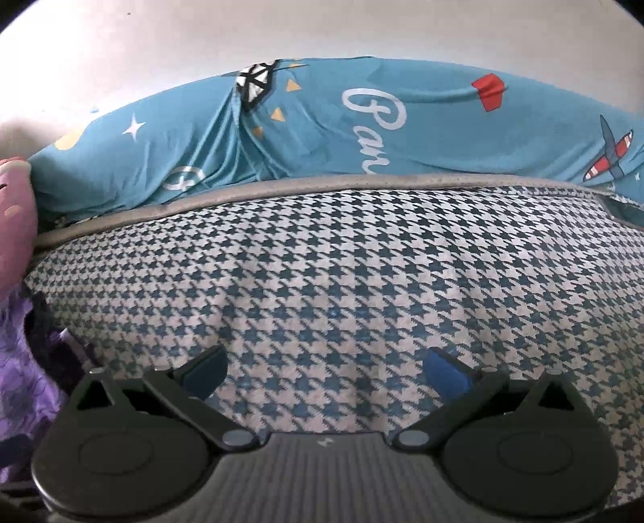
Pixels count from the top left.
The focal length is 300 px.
Operator: Determine whether point (118, 281) is positioned farther from the camera than point (112, 166).
Robot: no
Operator: Report the depth difference of point (405, 217) with respect to point (387, 489). (in inches)
Robot: by 12 inches
Operator: Work out how far point (171, 188) is from the camera's viewpoint. (in inches)
Robot: Approximately 16 inches.
Operator: Compute the depth of point (529, 328) in camera coordinates. (in inches)
Robot: Depth: 9 inches.
Operator: Along the viewing direction, how far away is point (354, 82) in inches?
Robot: It's about 13 inches away.
